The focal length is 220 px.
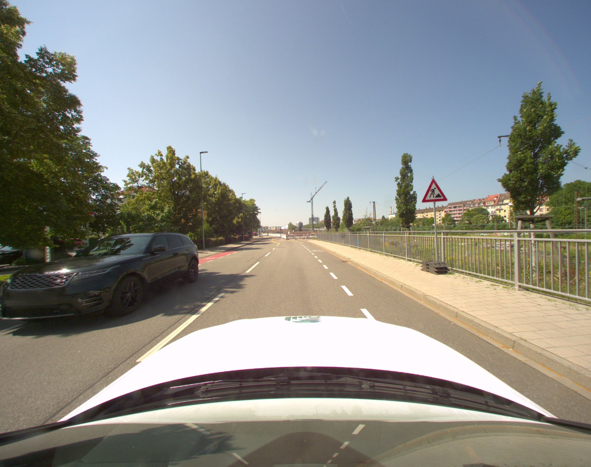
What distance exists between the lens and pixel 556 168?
5699 millimetres

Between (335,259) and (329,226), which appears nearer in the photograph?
(335,259)

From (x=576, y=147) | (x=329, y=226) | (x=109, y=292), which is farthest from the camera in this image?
(x=329, y=226)

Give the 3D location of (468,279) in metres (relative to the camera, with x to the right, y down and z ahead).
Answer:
(4.43, 1.24, 5.82)

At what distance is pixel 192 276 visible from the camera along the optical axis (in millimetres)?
7447

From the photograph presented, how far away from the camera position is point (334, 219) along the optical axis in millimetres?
34139

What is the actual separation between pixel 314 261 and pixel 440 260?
18.9ft

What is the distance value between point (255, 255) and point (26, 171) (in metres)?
10.7

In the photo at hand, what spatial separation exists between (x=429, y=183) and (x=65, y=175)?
491 inches

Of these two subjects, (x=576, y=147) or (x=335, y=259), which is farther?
(x=335, y=259)

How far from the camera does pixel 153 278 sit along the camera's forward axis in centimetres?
524

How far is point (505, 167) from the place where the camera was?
629 centimetres

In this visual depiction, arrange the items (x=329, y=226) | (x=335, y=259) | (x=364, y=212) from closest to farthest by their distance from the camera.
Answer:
(x=335, y=259)
(x=364, y=212)
(x=329, y=226)

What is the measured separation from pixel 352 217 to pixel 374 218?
140 ft

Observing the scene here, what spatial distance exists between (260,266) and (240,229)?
36.1 m

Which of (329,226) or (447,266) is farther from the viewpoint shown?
(329,226)

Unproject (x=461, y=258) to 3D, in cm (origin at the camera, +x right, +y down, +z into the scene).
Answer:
(538, 88, 734)

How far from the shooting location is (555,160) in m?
5.58

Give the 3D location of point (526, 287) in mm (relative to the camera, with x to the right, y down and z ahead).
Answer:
(5319, 1284, 5181)

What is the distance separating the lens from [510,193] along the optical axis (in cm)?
642

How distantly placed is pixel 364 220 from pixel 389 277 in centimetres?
1433

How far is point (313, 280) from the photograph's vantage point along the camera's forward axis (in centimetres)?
714

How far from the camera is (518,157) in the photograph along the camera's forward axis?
5941mm
